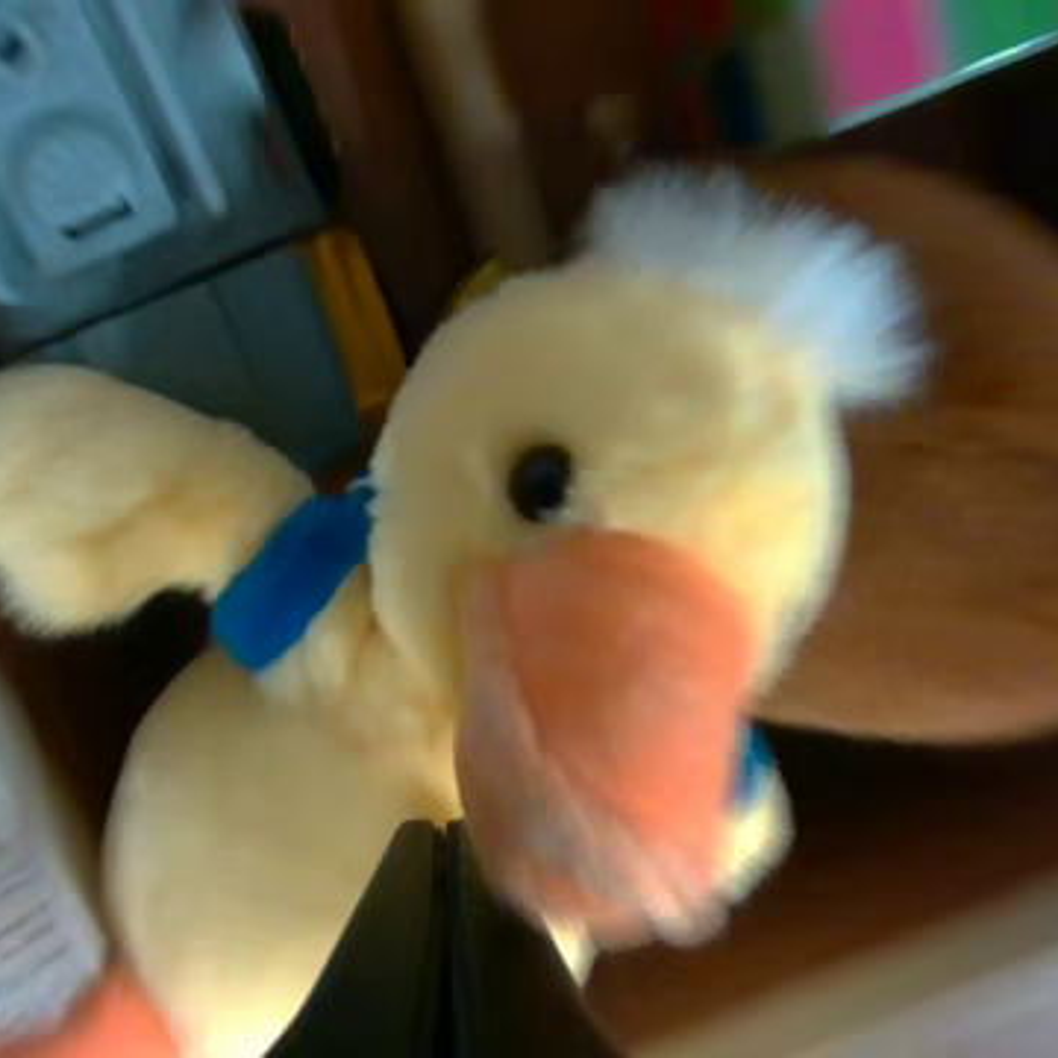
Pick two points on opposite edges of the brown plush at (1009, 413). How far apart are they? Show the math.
Real size ~ 7.3 cm
Edges: (1009, 207), (1009, 739)
Apparent size = 739 - 207 = 532 px
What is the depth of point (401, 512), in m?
0.106
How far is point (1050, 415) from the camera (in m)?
0.112
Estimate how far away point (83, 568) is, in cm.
10.8
